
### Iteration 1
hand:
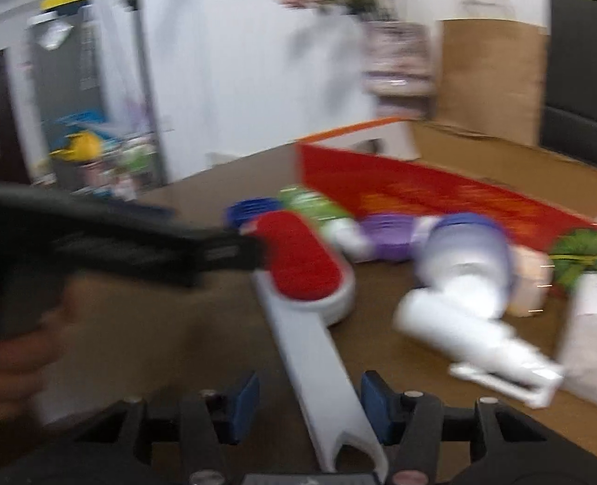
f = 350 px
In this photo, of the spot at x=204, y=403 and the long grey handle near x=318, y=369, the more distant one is the long grey handle near x=318, y=369.
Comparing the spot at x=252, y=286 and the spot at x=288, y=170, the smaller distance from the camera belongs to the spot at x=252, y=286.
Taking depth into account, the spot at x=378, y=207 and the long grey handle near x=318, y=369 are 20.6 cm apart.

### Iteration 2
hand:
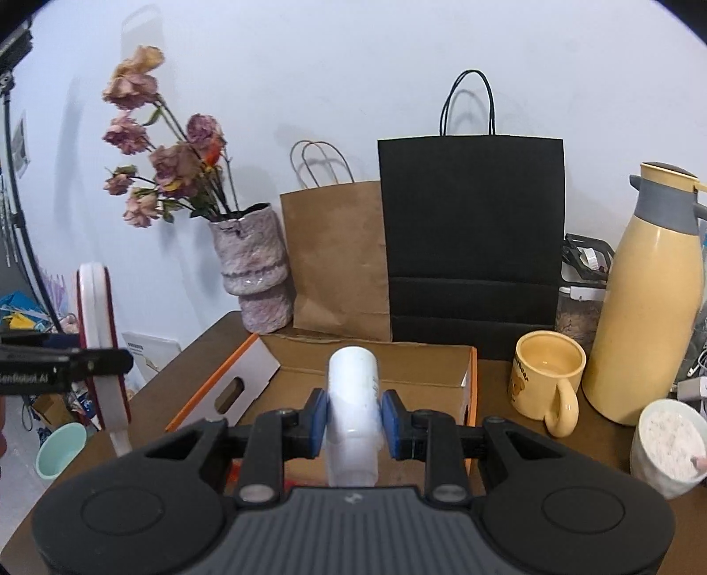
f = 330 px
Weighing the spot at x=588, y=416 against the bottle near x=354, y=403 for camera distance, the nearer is the bottle near x=354, y=403.
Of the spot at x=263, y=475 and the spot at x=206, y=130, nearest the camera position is the spot at x=263, y=475.
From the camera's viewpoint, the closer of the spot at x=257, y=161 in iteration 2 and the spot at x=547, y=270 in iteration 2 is the spot at x=547, y=270 in iteration 2.
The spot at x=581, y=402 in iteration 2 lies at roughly 36.4 cm from the camera.
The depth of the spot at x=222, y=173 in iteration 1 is 52.6 cm.
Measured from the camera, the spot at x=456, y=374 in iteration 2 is 43.3 cm away.
